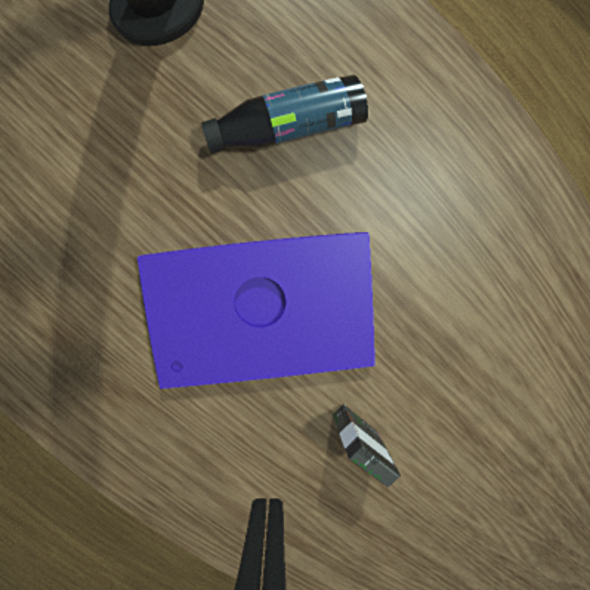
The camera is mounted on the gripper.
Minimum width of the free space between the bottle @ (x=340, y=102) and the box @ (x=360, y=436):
10.2 inches
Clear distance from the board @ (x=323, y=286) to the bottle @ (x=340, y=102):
3.2 inches
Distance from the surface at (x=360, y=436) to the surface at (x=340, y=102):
11.3 inches
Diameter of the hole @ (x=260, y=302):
1.8 inches
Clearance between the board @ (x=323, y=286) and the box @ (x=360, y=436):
1.7 inches
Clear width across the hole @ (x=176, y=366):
0.4 inches
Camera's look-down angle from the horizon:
78 deg
